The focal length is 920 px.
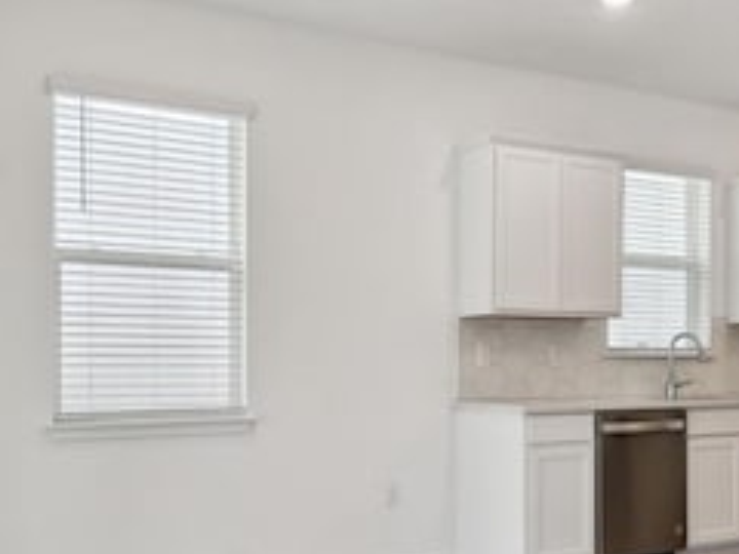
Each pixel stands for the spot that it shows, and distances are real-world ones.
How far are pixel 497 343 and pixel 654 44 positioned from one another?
179 centimetres

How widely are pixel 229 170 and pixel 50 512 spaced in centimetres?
177

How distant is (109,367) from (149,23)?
1.59 metres

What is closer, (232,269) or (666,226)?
(232,269)

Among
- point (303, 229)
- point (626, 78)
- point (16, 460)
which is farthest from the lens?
point (626, 78)

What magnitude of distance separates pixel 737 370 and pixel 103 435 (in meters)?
4.12

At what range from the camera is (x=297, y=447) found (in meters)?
4.54

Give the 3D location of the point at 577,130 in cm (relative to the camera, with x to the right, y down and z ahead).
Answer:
(124, -86, 560)

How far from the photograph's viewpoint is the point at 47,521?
3.97m

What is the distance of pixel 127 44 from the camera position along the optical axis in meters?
4.34

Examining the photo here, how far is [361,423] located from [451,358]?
2.17ft

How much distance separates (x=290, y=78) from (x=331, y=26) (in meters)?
0.33

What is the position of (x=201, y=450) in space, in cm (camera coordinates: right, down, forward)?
(-79, 83, 431)

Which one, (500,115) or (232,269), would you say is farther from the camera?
(500,115)

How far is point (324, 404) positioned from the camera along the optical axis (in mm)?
4633

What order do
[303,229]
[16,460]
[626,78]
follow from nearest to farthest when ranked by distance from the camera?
[16,460] → [303,229] → [626,78]

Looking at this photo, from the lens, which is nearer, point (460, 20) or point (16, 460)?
point (16, 460)

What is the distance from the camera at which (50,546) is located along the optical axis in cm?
397

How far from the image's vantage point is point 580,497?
4.64 m

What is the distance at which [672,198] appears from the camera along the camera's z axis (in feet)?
19.3

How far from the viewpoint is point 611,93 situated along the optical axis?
5732 millimetres

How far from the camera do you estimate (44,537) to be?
13.0 feet

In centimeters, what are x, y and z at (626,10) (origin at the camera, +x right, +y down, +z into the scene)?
(123, -125, 451)
